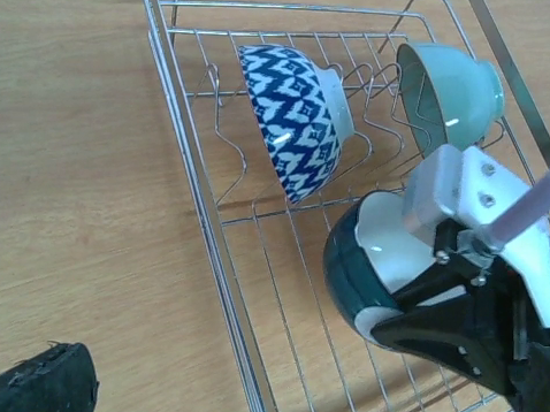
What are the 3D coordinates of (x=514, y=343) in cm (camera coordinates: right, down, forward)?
(10.7, 6.1, 19.3)

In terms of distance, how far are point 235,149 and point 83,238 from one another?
0.458ft

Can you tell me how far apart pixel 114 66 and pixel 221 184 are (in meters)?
0.130

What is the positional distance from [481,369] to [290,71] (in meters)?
0.198

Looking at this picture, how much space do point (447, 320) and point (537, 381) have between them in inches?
5.41

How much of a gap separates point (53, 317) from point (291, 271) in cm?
17.2

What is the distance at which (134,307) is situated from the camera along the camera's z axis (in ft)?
1.029

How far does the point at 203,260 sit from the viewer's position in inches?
13.47

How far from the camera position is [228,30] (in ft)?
1.389

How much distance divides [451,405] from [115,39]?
1.377 feet

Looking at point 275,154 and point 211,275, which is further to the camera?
point 211,275

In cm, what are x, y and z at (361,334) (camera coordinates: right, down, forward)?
(5.5, 8.1, 27.9)

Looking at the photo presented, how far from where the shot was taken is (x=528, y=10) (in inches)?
25.83

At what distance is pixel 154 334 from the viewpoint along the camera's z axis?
312 millimetres

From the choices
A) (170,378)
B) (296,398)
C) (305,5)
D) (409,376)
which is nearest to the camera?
(170,378)

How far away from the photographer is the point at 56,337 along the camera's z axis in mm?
291

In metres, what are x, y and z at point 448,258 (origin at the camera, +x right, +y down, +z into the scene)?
(0.070, 0.021, 0.179)

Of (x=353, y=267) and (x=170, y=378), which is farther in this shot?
(x=170, y=378)

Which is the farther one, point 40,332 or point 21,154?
point 21,154

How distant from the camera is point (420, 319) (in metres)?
0.231

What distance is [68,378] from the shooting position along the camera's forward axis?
0.087 metres

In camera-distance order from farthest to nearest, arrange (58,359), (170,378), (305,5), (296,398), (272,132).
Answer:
(305,5) > (296,398) > (170,378) > (272,132) > (58,359)

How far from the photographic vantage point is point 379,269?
0.267 m
